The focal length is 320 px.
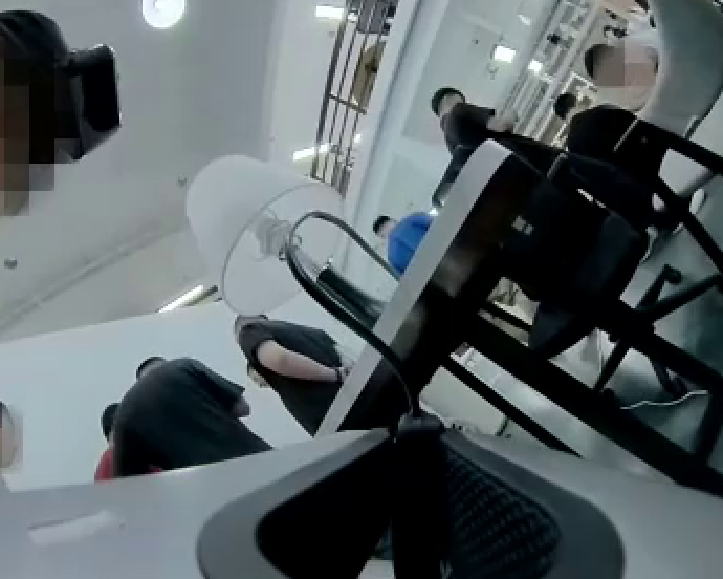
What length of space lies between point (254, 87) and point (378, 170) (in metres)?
2.669

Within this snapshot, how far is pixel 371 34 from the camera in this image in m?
3.170

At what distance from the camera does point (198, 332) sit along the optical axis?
2361 mm

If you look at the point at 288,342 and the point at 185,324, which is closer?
the point at 288,342

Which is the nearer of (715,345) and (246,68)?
(715,345)

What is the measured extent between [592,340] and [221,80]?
18.602 feet

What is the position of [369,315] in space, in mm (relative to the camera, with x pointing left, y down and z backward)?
(-10, 33, -398)

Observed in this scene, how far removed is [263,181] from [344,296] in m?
0.175

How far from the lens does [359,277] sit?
5.354 meters

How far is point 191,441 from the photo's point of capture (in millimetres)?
1054

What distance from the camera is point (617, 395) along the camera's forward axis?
0.953 metres

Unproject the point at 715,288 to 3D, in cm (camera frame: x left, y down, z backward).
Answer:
(-117.6, 0.9, -67.2)

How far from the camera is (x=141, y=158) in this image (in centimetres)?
448.4

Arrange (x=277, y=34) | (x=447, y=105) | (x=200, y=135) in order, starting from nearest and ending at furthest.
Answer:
(x=447, y=105), (x=277, y=34), (x=200, y=135)

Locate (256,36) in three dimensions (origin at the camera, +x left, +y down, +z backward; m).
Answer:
(1.653, -3.575, -3.853)

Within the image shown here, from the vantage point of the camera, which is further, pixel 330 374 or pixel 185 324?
pixel 185 324

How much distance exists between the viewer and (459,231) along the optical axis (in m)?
0.169

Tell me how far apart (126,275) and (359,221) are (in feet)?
15.447

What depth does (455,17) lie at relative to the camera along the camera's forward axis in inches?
98.39

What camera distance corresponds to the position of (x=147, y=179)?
479.0 centimetres

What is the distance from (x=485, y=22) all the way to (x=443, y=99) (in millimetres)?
2561

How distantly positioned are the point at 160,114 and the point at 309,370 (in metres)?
5.081

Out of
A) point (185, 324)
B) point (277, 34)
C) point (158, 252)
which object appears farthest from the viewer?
point (158, 252)
